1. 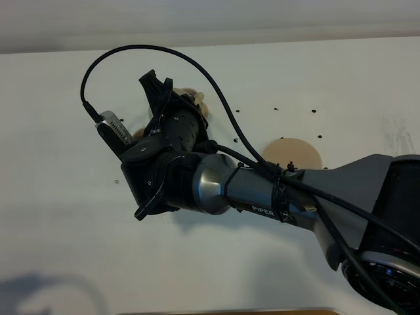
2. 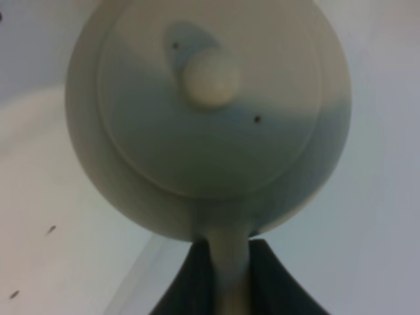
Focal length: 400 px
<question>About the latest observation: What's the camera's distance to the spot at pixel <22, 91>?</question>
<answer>roughly 0.204 m</answer>
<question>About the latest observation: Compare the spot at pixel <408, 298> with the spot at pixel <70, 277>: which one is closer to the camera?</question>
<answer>the spot at pixel <70, 277></answer>
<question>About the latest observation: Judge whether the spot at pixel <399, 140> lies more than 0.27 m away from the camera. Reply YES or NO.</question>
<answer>YES</answer>
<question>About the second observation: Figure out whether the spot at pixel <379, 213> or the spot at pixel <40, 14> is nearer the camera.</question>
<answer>the spot at pixel <40, 14></answer>
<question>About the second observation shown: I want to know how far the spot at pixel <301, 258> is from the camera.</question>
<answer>roughly 0.488 m</answer>
